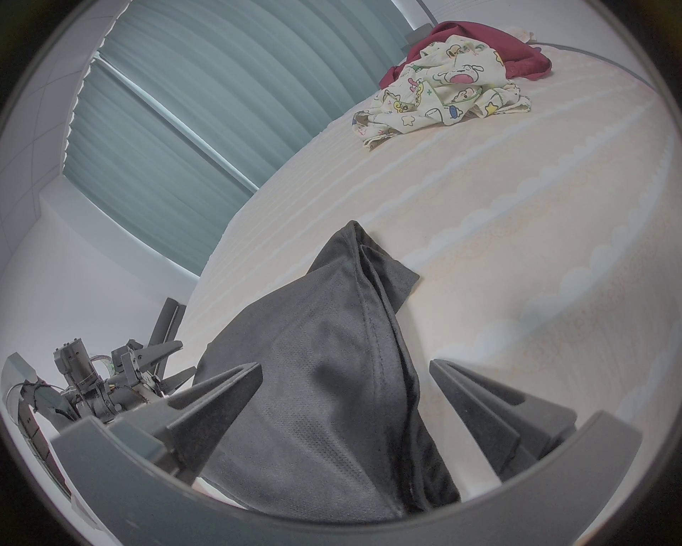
(1) Where along the depth axis is the spot at x=470, y=261, counting from the camera?
Solution: approximately 4.1 in
(2) Would you say the spot at x=469, y=309 is behind the spot at x=219, y=228, depth-wise, from the camera's view?
Solution: nope
(3) Depth of the spot at x=231, y=310 from the viewer?
Solution: approximately 12.8 in
(4) Given the spot at x=259, y=246 and the spot at x=453, y=338, return the one closer to the camera.
Solution: the spot at x=453, y=338
(5) What's the range from the camera to the spot at x=310, y=138?
Solution: approximately 47.9 in
